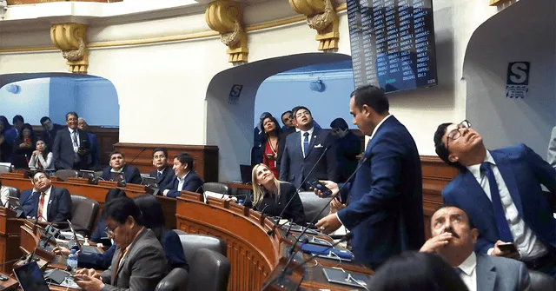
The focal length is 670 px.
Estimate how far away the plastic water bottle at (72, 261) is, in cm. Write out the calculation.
Endpoints: (72, 249), (72, 271)
Actual size ≈ 11.6 cm
Size in the image = 271 − 249 = 22 px
Distance from the camera = focal length × actual size ÷ size in the image = 670 × 11.6 ÷ 22 = 353.3 cm
